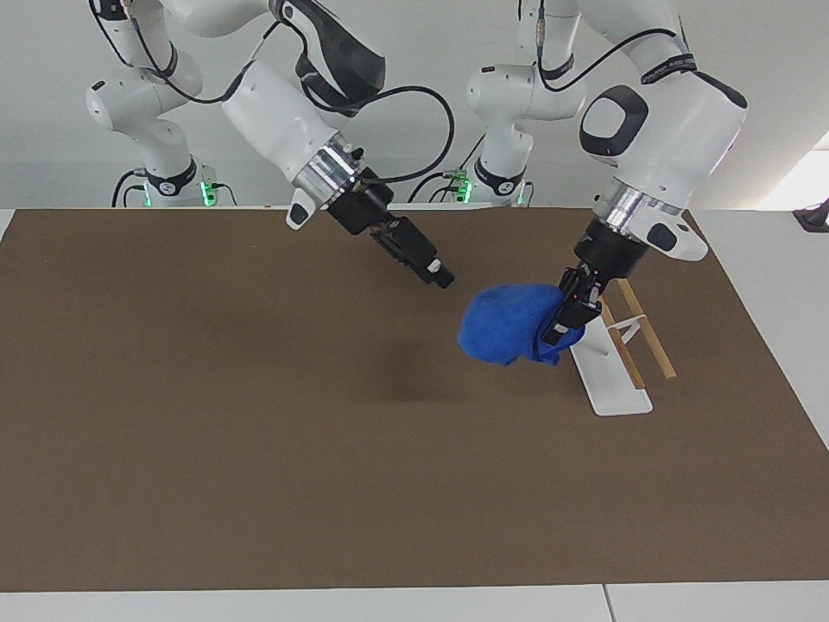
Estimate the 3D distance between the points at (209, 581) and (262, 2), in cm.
81.0
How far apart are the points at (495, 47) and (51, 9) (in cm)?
126.2
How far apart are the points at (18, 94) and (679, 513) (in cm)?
199.4
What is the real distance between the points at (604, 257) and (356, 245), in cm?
61.6
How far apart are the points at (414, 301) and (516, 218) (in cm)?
35.3
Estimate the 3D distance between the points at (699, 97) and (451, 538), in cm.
67.0
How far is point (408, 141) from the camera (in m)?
1.85
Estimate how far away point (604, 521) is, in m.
0.84
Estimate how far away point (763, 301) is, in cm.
111.6
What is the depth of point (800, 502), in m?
0.88
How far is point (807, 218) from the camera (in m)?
1.26
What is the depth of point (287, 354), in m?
1.01
